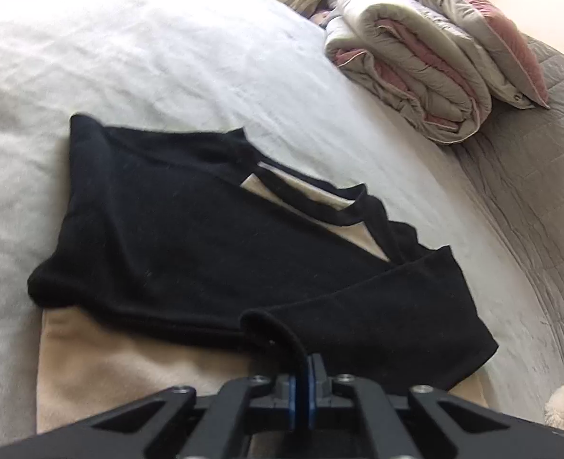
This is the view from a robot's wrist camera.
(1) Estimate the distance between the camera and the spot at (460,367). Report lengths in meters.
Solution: Approx. 0.280 metres
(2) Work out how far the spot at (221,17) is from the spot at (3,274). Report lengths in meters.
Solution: Approx. 0.624 metres
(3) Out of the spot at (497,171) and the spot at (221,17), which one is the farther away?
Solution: The spot at (497,171)
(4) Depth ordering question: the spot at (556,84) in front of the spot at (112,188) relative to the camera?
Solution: No
